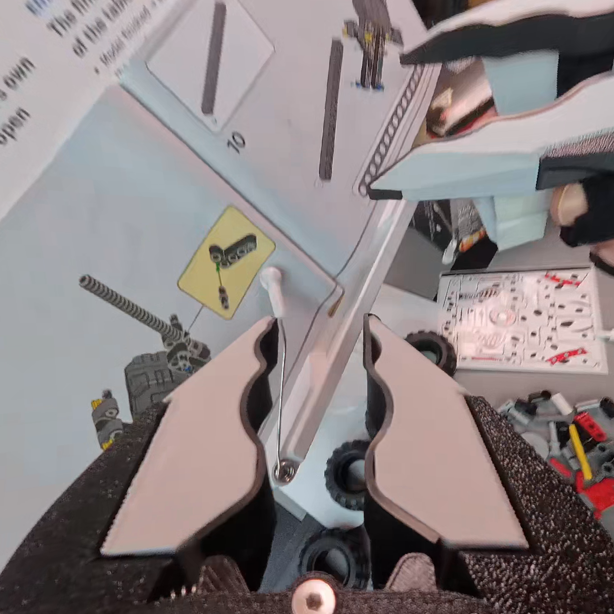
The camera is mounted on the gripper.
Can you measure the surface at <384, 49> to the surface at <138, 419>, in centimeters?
24 cm.
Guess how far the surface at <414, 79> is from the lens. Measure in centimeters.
25 cm.
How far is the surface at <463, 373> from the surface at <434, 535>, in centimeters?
29 cm.
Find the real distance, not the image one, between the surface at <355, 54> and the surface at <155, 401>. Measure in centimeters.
20 cm.
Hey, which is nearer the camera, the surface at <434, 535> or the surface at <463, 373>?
The surface at <434, 535>.
